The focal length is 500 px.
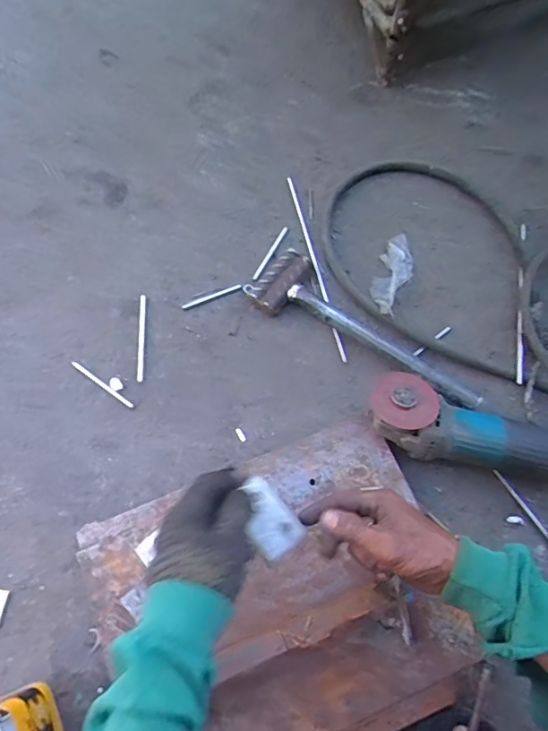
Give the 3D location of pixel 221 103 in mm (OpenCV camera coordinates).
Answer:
(-88, -441, 838)

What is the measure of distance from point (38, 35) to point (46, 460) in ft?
2.545

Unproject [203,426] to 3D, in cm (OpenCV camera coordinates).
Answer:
(-9.2, 8.0, 65.0)

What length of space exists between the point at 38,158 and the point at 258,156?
0.349 m

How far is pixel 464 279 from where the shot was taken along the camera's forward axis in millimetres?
723

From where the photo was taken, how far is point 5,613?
22.41 inches

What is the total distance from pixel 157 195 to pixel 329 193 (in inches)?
10.43

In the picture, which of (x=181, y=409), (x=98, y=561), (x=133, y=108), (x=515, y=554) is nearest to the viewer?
(x=515, y=554)

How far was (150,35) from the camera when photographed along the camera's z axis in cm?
89.3

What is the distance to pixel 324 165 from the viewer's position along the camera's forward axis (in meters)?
0.796

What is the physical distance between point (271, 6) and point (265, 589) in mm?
956

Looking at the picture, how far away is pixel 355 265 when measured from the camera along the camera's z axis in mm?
721

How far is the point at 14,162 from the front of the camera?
78.6 centimetres

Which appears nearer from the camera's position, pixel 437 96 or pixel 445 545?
pixel 445 545

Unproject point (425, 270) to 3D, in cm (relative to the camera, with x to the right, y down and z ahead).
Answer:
(22.2, -13.9, 72.7)

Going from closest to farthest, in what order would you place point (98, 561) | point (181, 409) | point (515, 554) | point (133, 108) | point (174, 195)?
point (515, 554)
point (98, 561)
point (181, 409)
point (174, 195)
point (133, 108)

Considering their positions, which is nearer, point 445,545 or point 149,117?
point 445,545

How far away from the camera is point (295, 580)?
55.3 cm

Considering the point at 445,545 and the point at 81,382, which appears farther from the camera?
the point at 81,382

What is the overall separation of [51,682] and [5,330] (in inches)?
17.33

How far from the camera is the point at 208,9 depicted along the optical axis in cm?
90.6

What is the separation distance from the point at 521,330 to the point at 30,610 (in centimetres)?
69.2

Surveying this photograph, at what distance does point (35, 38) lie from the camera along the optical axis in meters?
0.895
